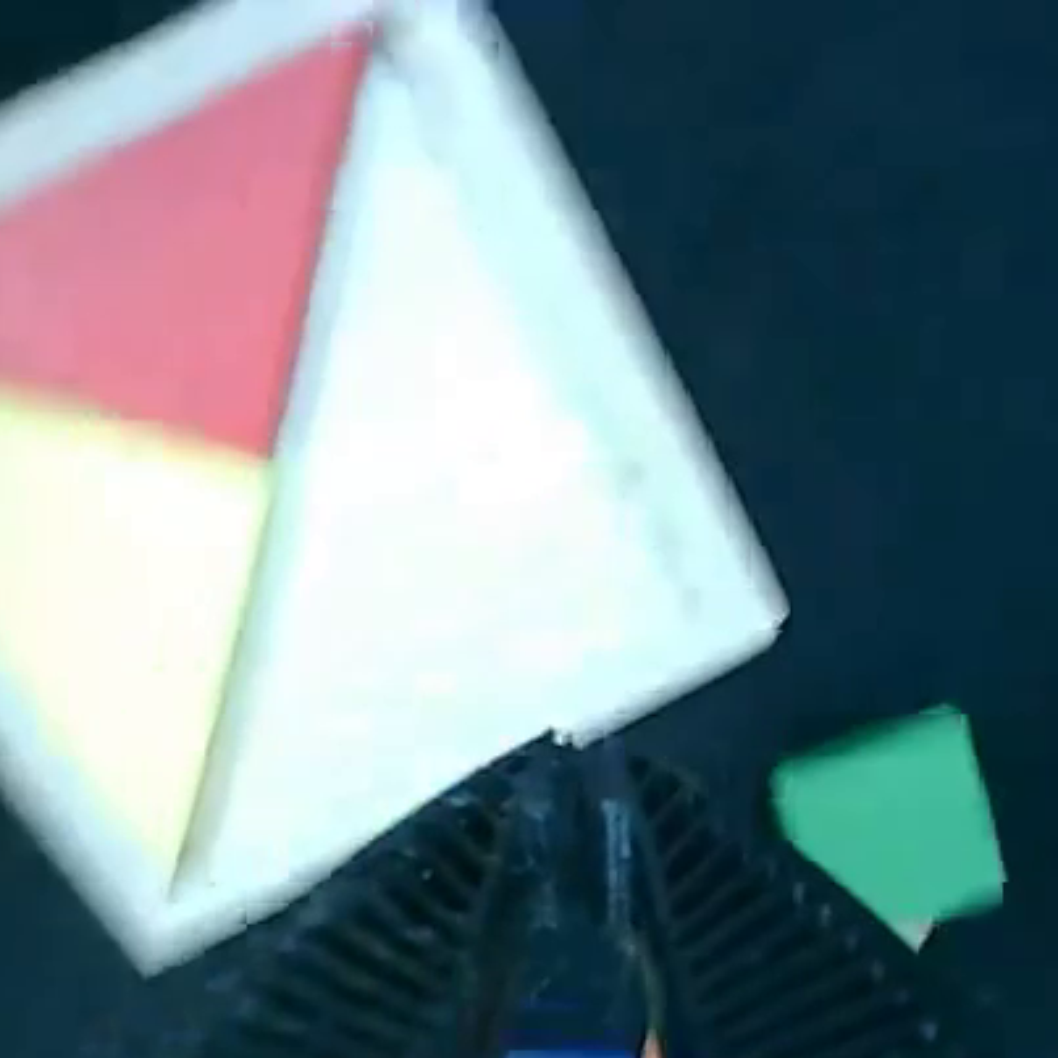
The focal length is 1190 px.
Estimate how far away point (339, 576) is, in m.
0.20
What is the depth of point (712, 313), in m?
0.20
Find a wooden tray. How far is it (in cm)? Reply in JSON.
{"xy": [662, 513], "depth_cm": 20.2}
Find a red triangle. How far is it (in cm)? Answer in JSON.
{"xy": [143, 250], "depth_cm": 17.2}
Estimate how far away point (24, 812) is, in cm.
19.4
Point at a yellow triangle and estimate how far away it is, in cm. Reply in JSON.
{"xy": [51, 565], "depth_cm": 18.0}
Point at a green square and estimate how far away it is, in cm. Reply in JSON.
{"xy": [888, 815], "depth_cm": 21.3}
